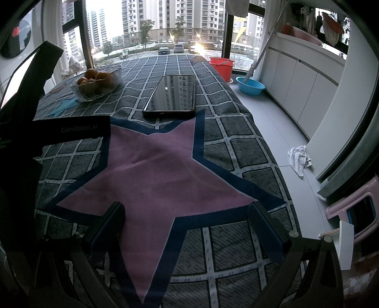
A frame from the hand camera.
Next, the distance between the pink star @ (154, 170) and the point at (128, 268). Report lengths in centimetres.
9.1 centimetres
What's the distance to the red bucket @ (221, 65) from the camera position? Report lengths in centimetres.
129.2 centimetres
Between the pink star @ (154, 170) and the blue basin @ (249, 87), which is at greater depth?
the blue basin
depth of the white rag @ (299, 159)
Report lengths in centimetres.
85.2 centimetres
